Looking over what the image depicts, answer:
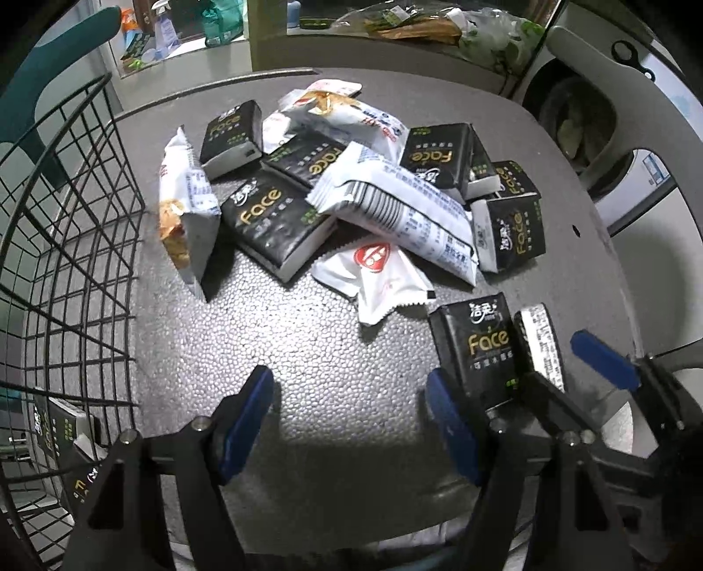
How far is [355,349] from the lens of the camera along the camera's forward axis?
0.487 ft

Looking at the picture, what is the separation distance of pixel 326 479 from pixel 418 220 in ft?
0.499

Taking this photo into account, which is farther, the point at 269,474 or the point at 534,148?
the point at 534,148

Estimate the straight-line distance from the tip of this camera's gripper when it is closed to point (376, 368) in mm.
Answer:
23

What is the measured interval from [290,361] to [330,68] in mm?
370

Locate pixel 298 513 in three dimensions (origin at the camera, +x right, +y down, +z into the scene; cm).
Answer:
(-2.7, 12.4, 11.7)

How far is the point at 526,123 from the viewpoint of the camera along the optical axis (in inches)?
9.96

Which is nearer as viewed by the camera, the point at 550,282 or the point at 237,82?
the point at 550,282

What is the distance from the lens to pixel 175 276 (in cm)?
16.2

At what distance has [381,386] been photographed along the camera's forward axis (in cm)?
14.3

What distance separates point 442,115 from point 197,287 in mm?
289

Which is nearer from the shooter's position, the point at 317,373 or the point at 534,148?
the point at 317,373

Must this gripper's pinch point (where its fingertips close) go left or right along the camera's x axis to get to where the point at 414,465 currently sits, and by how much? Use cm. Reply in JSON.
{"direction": "right", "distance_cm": 3.9}

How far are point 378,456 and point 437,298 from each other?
100 mm

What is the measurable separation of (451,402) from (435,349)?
0.067 meters

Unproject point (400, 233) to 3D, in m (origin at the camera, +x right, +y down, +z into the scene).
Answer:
(0.029, -0.035, 0.140)

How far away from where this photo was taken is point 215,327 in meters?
0.151

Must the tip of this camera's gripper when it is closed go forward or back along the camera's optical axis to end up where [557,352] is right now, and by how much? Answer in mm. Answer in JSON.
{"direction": "back", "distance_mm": 26}

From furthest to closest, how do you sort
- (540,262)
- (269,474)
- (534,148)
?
(534,148) > (540,262) > (269,474)

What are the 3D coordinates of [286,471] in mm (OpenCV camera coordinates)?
(-33, 97, 126)

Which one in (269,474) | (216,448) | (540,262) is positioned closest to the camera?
(216,448)

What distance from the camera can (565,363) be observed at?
143mm

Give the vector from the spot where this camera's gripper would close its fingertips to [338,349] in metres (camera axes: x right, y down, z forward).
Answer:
(-0.004, -0.007, 0.018)

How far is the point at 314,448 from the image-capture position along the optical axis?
131mm

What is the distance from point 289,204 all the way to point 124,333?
0.153 meters

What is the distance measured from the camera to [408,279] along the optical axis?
145 millimetres

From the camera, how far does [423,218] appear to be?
140mm
